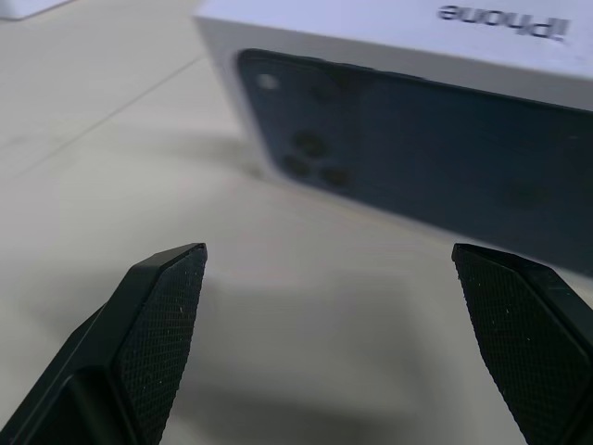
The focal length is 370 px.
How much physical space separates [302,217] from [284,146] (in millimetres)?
32

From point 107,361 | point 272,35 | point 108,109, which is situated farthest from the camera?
point 108,109

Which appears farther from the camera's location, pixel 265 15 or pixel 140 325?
pixel 265 15

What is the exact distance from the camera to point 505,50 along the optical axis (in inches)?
3.46

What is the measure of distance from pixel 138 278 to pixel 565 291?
83 mm

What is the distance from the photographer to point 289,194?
17.4 cm

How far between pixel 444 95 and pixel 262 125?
0.074 m

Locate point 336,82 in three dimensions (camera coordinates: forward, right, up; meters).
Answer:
(0.114, 0.012, 0.044)

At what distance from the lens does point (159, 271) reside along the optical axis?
0.075 metres

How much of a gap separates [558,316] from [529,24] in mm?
72

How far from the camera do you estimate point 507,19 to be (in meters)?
0.091

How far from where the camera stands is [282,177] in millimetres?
177

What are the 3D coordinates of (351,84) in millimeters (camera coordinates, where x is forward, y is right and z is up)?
(112, 17, 43)

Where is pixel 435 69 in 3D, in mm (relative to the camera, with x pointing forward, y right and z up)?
(96, 37, 41)

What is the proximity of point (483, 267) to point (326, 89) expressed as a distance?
0.072m

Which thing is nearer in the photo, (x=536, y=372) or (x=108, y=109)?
(x=536, y=372)

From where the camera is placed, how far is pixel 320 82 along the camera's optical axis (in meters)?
0.117

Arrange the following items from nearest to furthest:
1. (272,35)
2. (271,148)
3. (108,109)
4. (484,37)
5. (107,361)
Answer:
(107,361)
(484,37)
(272,35)
(271,148)
(108,109)

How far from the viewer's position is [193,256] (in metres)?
0.092

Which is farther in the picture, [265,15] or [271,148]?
[271,148]

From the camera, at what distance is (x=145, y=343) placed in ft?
0.214

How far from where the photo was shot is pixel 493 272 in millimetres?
83

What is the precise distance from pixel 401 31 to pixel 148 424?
0.109m
